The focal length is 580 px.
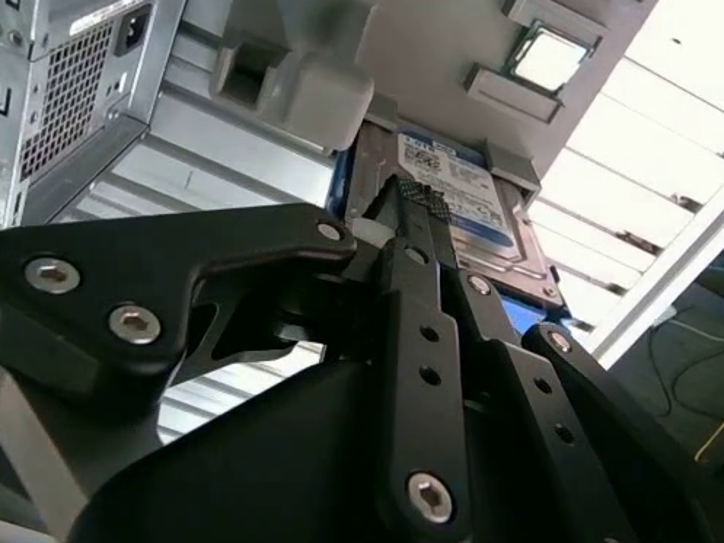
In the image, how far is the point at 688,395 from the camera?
5.276ft

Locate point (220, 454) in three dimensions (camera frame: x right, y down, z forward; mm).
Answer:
(-16, 21, 66)

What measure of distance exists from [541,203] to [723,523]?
326 millimetres

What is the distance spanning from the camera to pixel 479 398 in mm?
101

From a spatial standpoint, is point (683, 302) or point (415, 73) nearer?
point (415, 73)

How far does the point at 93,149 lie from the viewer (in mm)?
315

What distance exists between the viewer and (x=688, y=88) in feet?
1.122

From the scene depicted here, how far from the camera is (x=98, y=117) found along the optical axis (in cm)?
31.5

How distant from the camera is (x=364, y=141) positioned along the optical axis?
29.9 cm

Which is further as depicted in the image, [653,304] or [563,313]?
[653,304]

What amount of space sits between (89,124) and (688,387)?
1.711 meters

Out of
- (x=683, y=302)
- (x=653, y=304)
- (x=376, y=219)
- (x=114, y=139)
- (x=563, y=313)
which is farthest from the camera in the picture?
(x=683, y=302)

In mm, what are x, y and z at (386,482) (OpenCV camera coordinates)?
(3, 23, 63)

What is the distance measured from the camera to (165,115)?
1.215 feet

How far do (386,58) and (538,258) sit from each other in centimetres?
15.1

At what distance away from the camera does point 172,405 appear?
0.524 m

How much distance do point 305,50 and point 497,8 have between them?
4.42 inches

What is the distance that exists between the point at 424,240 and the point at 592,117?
27.0cm

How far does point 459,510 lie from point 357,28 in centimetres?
29.3

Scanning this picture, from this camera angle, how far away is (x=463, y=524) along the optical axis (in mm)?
63

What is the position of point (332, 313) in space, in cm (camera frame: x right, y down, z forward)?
(-0.5, 0.8, 11.1)

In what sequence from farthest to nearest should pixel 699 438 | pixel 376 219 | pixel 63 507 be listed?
pixel 699 438 → pixel 376 219 → pixel 63 507

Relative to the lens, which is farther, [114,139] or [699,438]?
[699,438]
